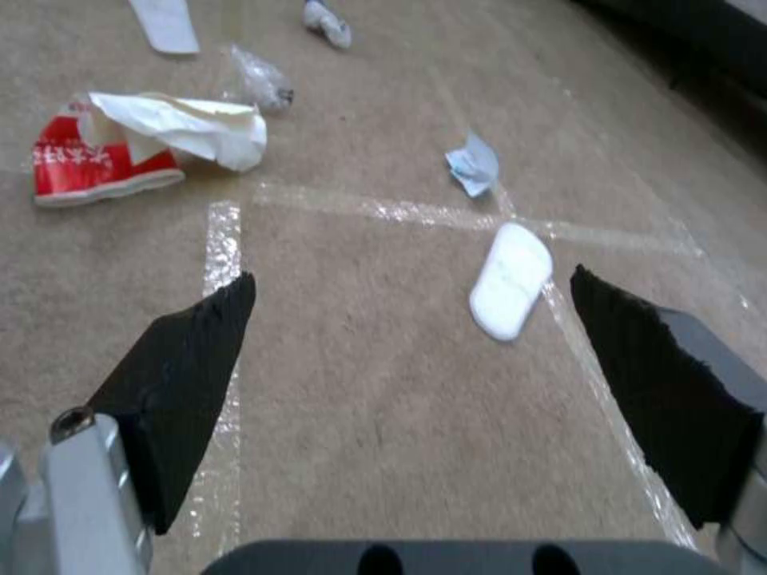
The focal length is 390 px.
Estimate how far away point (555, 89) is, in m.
1.396
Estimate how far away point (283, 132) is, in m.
0.711
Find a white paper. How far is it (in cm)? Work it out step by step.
Position in the image: (472, 162)
Edge pixels: (462, 148), (490, 186)
Apparent span = sqrt((490 - 462)**2 + (186 - 148)**2) = 47 px
Actual span ~ 9.4 cm
Distance = focal length * actual span / apparent span = 390 * 9.4 / 47 = 78.0 cm
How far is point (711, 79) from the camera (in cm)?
209.5
